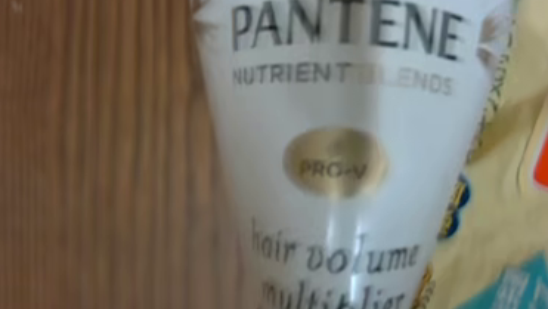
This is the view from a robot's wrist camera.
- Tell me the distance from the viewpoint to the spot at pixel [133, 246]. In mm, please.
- 205 millimetres.
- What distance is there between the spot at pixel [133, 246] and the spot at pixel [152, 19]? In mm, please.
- 93 millimetres.
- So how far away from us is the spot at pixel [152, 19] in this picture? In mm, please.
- 200 millimetres.
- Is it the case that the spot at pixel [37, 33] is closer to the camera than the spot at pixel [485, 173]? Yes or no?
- No.
